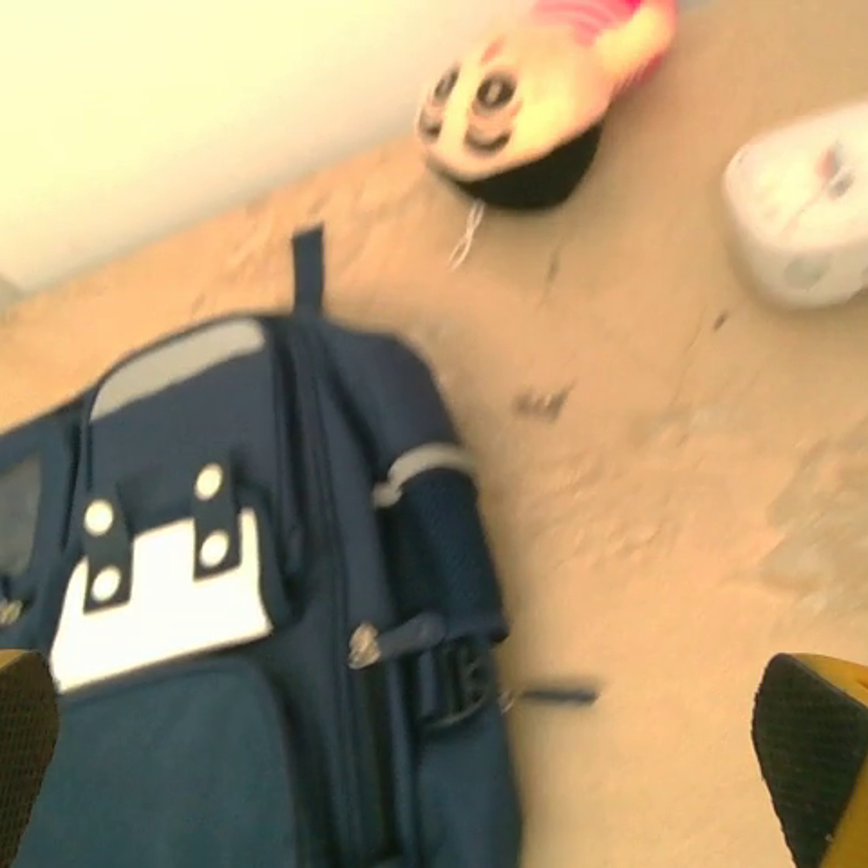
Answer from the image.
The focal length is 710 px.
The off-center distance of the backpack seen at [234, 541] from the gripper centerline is eight centimetres to the left.
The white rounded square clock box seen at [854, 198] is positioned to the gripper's right.
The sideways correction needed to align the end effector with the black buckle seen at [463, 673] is two centimetres to the right.
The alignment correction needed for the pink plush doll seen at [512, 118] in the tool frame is six centimetres to the right and six centimetres up.
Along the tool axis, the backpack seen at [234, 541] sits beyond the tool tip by nineteen centimetres.
